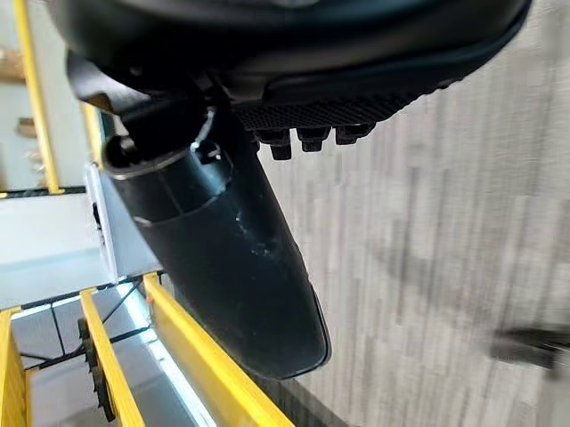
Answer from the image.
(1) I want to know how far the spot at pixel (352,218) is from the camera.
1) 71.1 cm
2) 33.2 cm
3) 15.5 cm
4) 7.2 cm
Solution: 1
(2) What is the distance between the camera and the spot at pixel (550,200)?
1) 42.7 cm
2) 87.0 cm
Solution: 1
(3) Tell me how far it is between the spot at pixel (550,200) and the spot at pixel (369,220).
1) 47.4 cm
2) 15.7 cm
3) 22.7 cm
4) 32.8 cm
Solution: 4
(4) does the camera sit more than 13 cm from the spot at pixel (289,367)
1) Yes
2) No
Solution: 2
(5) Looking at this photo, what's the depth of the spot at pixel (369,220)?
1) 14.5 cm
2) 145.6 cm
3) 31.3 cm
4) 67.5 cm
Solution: 4
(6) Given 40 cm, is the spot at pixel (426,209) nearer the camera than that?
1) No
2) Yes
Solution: 1
